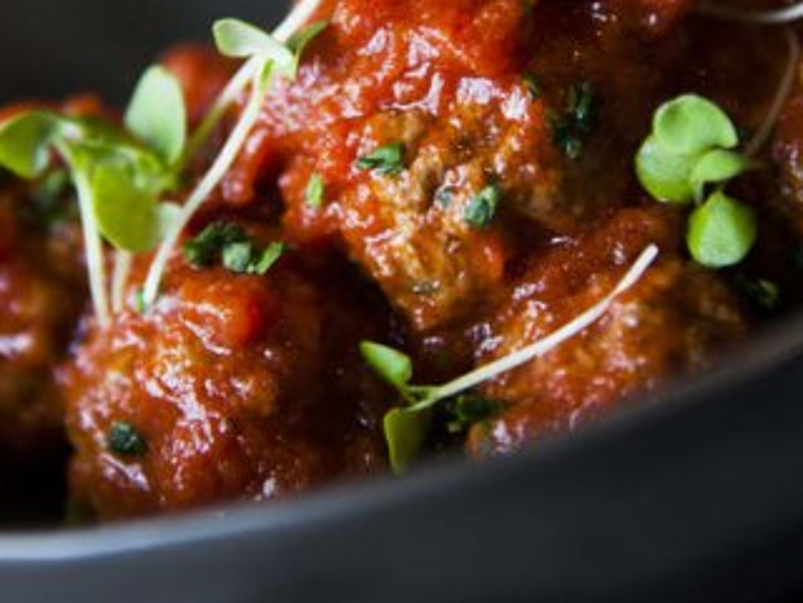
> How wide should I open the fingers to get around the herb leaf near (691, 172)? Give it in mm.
My estimate is 9 millimeters.
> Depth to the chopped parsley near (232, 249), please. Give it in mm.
It's about 228 millimeters away.
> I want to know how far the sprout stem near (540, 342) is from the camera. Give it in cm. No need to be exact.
I'd estimate 21 centimeters.
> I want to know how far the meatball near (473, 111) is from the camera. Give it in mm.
That's 217 millimeters.
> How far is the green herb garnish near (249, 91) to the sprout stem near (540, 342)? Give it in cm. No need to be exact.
Around 4 centimeters.
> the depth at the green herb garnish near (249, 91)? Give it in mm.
Close to 238 millimeters.
